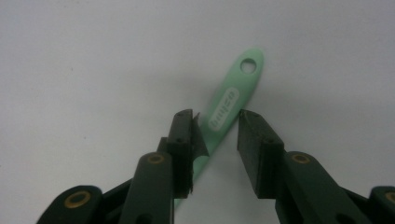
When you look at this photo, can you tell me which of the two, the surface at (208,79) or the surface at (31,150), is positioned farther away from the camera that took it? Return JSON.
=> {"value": "surface at (31,150)"}
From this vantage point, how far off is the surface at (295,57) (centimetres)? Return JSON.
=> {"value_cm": 10.5}
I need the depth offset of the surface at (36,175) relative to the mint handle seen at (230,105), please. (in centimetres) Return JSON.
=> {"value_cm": 3.9}
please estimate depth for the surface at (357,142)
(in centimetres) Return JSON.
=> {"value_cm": 10.5}
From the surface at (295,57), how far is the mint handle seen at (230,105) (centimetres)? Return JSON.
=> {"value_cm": 4.2}
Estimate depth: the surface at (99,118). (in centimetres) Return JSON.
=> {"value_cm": 13.4}
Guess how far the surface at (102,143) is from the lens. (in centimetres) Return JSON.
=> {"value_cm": 13.7}
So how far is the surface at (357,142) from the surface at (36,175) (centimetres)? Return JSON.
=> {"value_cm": 21.4}
